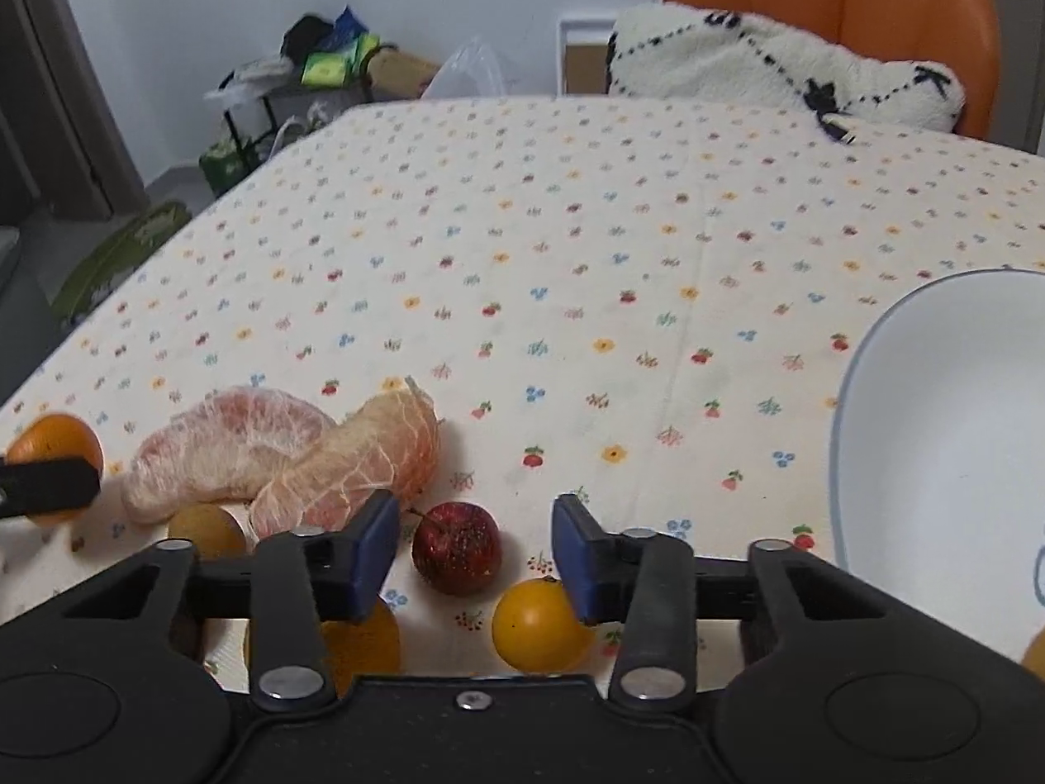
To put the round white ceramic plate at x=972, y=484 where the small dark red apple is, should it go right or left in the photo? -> left
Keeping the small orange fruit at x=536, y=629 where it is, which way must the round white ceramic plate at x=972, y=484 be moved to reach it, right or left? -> left
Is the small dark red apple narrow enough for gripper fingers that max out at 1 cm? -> no
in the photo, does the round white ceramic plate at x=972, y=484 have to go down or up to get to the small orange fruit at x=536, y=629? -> down
